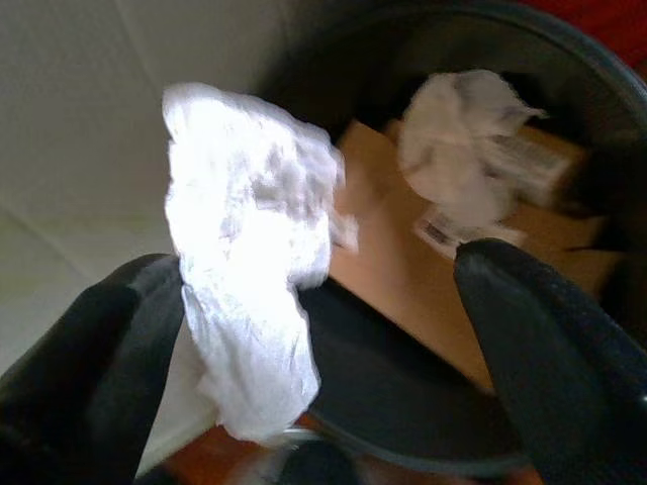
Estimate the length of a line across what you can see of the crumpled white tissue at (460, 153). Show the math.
Actual size ≈ 10.0 cm
Edge pixels: (442, 210), (487, 70)
Size in the image = √((487 − 442)² + (210 − 70)²) = 147 px
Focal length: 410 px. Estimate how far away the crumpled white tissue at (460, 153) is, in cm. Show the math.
Depth = focal length × actual size ÷ size in the image = 410 × 10.0 ÷ 147 = 27.9 cm
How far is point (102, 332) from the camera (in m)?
0.066
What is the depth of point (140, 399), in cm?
7.6
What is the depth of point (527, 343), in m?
0.073
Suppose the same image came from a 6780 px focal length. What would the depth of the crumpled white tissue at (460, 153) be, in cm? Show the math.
Depth = focal length × actual size ÷ size in the image = 6780 × 10.0 ÷ 147 = 461.2 cm
